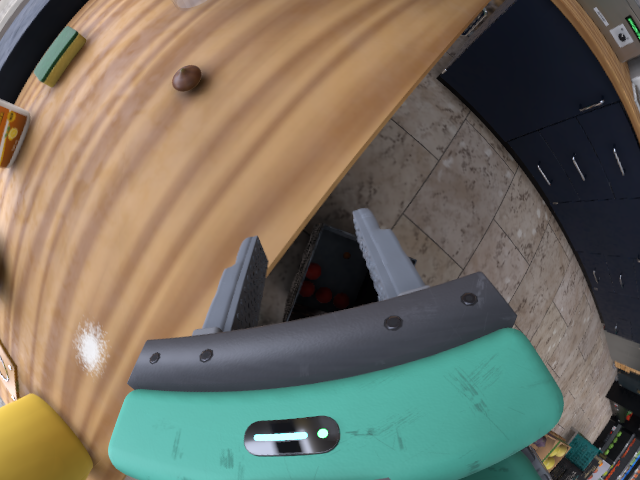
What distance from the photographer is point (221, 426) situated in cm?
4.1

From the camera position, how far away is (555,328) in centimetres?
129.2

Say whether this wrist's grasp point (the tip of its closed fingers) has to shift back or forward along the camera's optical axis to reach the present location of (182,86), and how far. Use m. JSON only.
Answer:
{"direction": "forward", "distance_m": 0.047}

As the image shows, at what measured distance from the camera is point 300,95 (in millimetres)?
226

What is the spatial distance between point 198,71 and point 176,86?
2.7 cm

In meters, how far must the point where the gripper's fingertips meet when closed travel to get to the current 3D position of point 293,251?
0.967

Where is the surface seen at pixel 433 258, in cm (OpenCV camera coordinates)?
(55.3, 9.0, 116.5)

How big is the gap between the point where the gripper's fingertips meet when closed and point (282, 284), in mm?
996

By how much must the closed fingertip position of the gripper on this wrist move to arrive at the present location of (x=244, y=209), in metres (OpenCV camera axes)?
(-0.063, -0.027, 0.076)

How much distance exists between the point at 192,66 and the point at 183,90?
28 millimetres

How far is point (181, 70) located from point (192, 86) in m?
0.022

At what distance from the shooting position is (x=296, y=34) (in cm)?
22.1

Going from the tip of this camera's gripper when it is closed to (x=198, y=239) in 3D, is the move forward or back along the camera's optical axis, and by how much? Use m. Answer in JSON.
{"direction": "forward", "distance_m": 0.074}

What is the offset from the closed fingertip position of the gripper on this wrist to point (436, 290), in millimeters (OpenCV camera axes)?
(38, 15, -90)

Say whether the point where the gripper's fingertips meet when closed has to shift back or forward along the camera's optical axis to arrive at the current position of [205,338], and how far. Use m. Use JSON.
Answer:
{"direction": "back", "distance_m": 0.086}

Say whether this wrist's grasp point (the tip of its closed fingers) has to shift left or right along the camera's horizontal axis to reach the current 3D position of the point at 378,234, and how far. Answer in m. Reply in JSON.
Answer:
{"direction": "right", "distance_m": 0.034}

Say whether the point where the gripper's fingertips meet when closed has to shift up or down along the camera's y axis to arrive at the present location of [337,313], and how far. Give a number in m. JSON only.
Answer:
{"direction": "down", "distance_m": 0.021}

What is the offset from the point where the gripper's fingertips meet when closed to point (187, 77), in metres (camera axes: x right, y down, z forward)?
(-0.126, -0.161, 0.044)

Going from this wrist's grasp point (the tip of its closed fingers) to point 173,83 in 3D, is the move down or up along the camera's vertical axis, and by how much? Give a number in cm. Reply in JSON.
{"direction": "up", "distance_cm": 15.9}

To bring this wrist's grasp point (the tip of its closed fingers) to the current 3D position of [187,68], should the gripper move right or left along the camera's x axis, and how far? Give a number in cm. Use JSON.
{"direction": "left", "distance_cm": 12.8}
